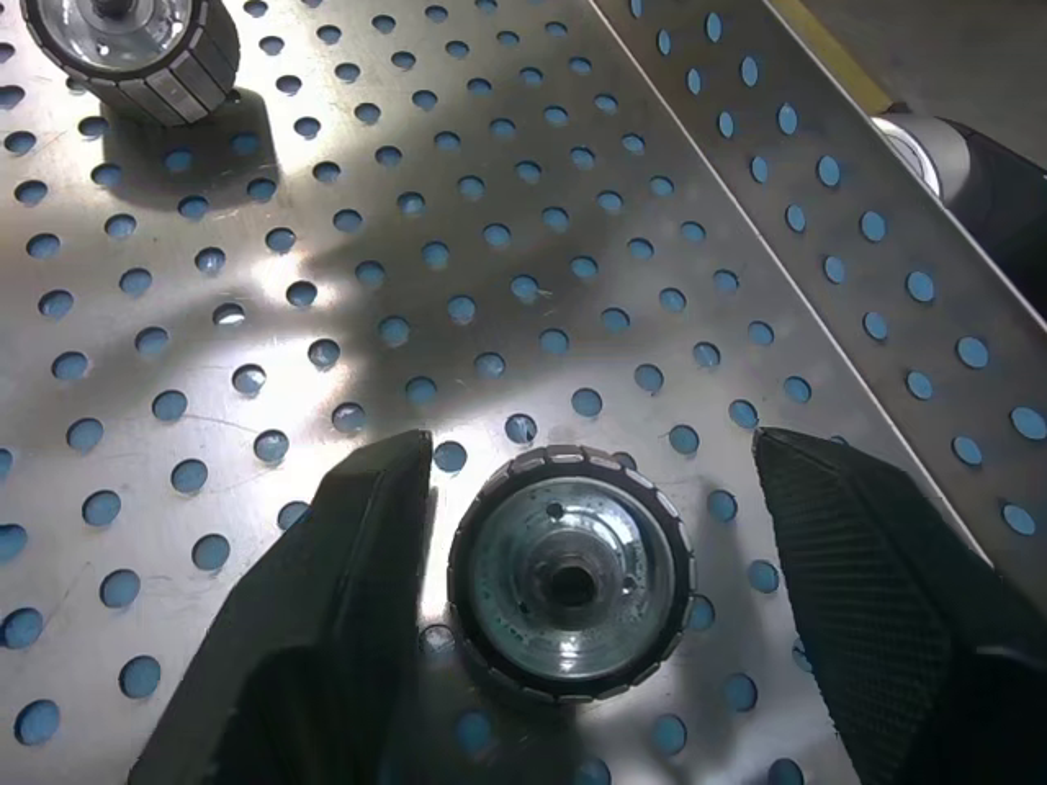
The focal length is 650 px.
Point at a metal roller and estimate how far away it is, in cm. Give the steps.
Location: (563, 573)
Endpoints: (465, 515), (677, 642)
Apparent size = √((677 − 465)² + (642 − 515)²) = 247 px
Real size ≈ 3.6 cm
Distance = focal length × real size / apparent size = 650 × 3.6 / 247 = 9.5 cm
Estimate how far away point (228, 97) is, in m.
0.146
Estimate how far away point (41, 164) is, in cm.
13.5
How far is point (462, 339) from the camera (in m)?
0.128
